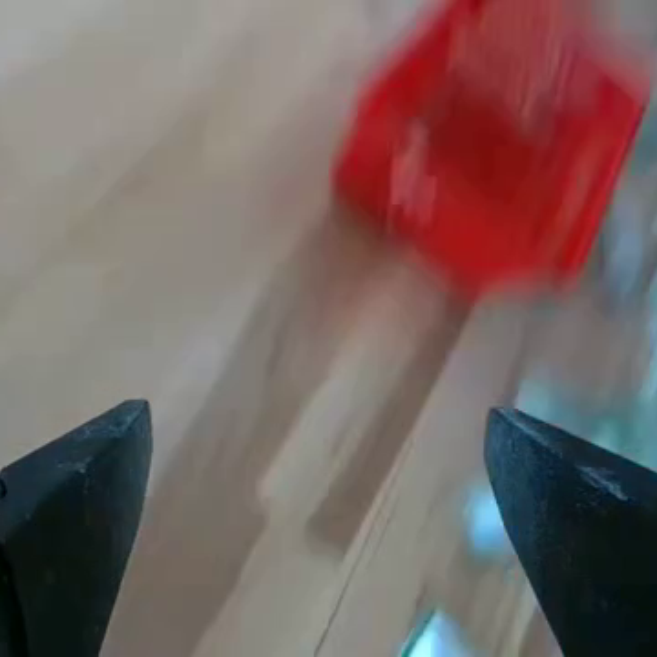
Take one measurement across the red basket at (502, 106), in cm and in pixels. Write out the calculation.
Real size ~ 11.4 cm
Edges: (398, 56), (604, 211)
Size in pixels = sqrt((604 - 398)**2 + (211 - 56)**2) = 258 px
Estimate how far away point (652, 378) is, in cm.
31.1
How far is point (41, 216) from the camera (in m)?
0.218
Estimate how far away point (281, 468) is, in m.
0.225
